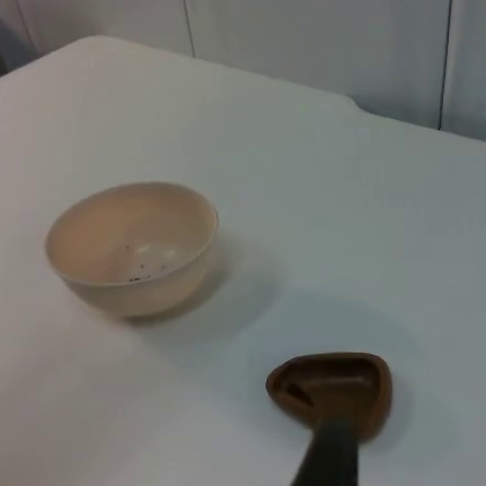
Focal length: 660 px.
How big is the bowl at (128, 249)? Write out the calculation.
Real span ≈ 13.7 cm
Opposite edges: (46, 249), (209, 249)
Apparent span = 209 - 46 = 163 px
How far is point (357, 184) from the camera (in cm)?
73.3
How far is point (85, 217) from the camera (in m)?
0.607
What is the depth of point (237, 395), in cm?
52.0
